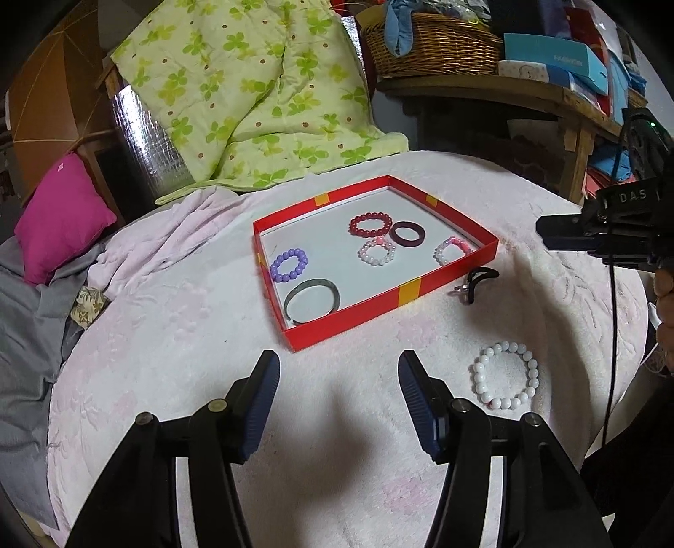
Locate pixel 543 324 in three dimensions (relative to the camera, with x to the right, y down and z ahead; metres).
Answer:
(0.207, 0.035, 0.196)

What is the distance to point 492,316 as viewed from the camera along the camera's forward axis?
0.725ft

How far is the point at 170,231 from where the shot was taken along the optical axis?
0.485 m

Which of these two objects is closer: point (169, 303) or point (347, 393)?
point (347, 393)

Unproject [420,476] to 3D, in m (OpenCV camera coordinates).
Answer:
(0.059, 0.131, 0.141)

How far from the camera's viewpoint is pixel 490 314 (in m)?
0.224

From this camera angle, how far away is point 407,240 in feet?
1.031

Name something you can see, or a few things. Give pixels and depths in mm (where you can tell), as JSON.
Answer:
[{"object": "green floral quilt", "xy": [253, 93], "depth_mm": 657}, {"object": "pink cushion", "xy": [59, 219]}, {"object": "dark bangle", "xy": [407, 234]}, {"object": "black hair tie", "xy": [471, 287]}, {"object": "white bead bracelet", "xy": [506, 376]}, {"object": "green bangle", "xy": [312, 302]}]

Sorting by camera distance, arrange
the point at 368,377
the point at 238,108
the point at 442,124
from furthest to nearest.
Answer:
the point at 442,124, the point at 238,108, the point at 368,377

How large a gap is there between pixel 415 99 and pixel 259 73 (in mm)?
665

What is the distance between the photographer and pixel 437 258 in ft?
0.945

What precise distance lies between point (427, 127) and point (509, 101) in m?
0.644

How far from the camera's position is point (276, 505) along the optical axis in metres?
0.138

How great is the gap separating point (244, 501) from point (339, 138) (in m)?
0.905

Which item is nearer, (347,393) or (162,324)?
(347,393)

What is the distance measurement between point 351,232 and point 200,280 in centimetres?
24.3

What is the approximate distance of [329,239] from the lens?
36.1 cm

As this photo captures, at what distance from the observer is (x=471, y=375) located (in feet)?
0.613
